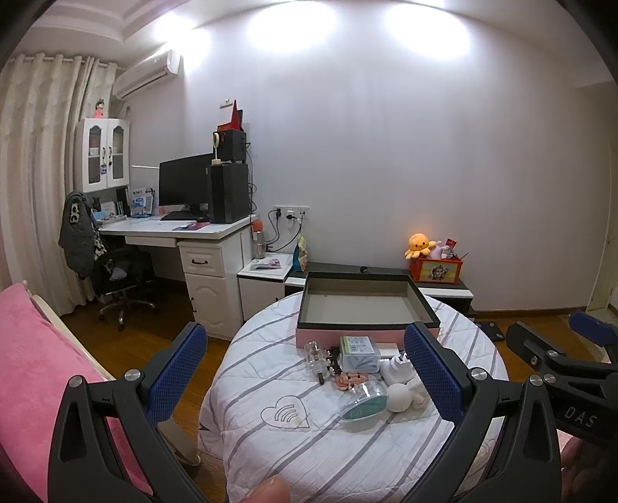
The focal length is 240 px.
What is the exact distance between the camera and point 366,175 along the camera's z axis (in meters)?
1.432

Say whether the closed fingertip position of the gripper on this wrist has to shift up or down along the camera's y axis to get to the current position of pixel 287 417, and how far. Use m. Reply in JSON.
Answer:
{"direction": "down", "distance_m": 0.196}

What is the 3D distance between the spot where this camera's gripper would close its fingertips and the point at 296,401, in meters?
0.260

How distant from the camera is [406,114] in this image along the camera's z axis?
1244 mm

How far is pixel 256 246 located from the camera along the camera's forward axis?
159.7cm

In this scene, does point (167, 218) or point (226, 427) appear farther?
point (167, 218)

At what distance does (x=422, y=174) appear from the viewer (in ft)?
4.419

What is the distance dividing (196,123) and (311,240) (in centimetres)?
130.3

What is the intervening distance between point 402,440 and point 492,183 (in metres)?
1.733

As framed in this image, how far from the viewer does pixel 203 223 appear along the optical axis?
4.643ft

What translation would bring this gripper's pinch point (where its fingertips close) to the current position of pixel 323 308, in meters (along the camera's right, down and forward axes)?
(0.049, 0.095, 0.437)

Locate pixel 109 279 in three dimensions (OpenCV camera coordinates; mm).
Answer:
(-1407, 181, 1292)

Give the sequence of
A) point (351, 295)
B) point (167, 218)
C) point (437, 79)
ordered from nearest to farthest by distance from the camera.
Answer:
point (351, 295)
point (437, 79)
point (167, 218)

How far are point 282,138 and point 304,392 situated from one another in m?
1.511

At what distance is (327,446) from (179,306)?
6.193 feet

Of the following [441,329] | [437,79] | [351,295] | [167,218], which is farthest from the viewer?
[167,218]

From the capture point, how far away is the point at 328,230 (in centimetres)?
159.7

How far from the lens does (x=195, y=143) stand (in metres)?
1.591

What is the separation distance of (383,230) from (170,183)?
1.591m

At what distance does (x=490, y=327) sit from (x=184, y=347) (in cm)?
205.4

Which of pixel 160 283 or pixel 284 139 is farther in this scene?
pixel 160 283

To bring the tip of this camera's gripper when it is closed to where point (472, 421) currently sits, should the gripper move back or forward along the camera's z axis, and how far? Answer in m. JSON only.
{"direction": "back", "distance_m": 0.088}

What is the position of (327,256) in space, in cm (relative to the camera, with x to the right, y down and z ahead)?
(16.9, 1.3, 165.2)

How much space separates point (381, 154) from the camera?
1.368m

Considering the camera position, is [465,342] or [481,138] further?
[481,138]

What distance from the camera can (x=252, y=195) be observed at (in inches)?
64.07

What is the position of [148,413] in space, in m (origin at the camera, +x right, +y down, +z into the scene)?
(-0.052, 0.053, 0.053)
